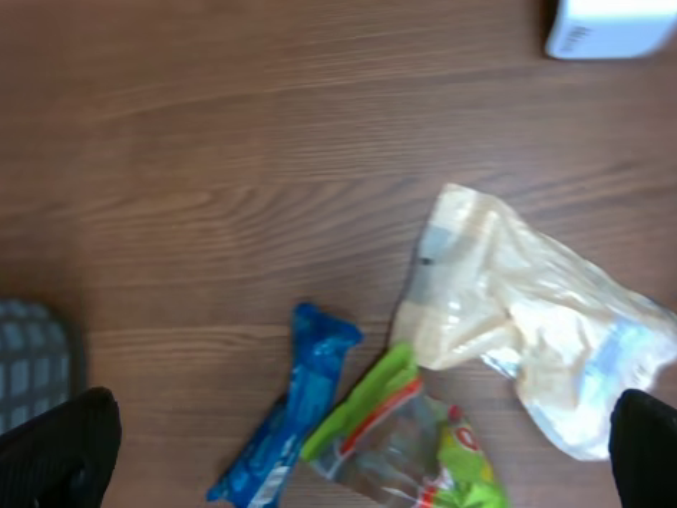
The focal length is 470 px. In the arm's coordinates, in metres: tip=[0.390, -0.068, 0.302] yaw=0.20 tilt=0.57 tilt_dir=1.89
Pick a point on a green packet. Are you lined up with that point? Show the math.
Green packet: pixel (392, 445)
Spot straight below the gripper: (384, 329)
Error right in the picture: about 0.007 m
Error up in the picture: about -0.079 m
Picture right, in the arm's axes = (cos(yaw), sin(yaw)) = (cos(0.20), sin(0.20)) = (0.980, 0.199)
Picture up, in the arm's axes = (-sin(yaw), cos(yaw)) = (-0.199, 0.980)
Move = error right * picture right + error up * picture up = 0.007 * (0.980, 0.199) + (-0.079) * (-0.199, 0.980) = (0.023, -0.076) m
Goal = tip + move = (0.390, -0.068) + (0.023, -0.076) = (0.413, -0.144) m
Length of the move = sqrt(0.023^2 + (-0.076)^2) = 0.079 m
Lined up (within 0.02 m)? 0.079 >= 0.02, so no
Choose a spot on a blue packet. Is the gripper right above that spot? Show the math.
Blue packet: pixel (248, 487)
Spot straight below the gripper: (384, 329)
Error right in the picture: about -0.104 m
Error up in the picture: about -0.121 m
Picture right, in the arm's axes = (cos(yaw), sin(yaw)) = (cos(0.20), sin(0.20)) = (0.980, 0.199)
Picture up, in the arm's axes = (-sin(yaw), cos(yaw)) = (-0.199, 0.980)
Move = error right * picture right + error up * picture up = -0.104 * (0.980, 0.199) + (-0.121) * (-0.199, 0.980) = (-0.078, -0.139) m
Goal = tip + move = (0.390, -0.068) + (-0.078, -0.139) = (0.312, -0.207) m
Length of the move = sqrt((-0.078)^2 + (-0.139)^2) = 0.159 m
Lined up (within 0.02 m)? 0.159 >= 0.02, so no
